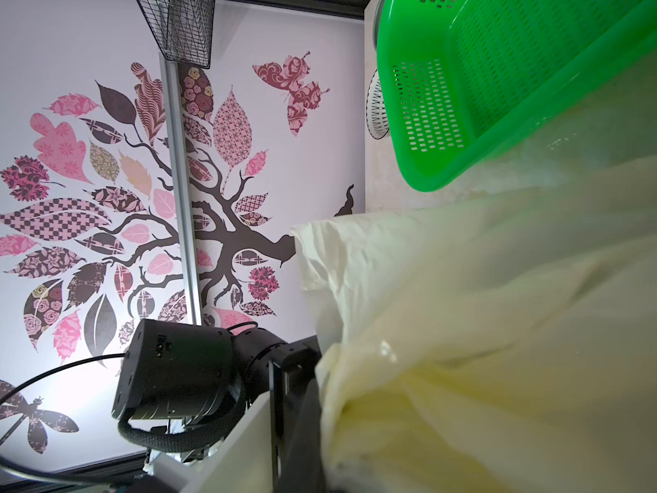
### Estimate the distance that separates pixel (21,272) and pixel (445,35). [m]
0.921

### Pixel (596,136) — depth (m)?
0.238

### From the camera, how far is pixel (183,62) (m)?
0.568

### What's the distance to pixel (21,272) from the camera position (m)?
0.592

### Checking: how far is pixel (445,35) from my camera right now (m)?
0.378

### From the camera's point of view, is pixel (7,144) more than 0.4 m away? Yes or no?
Yes.

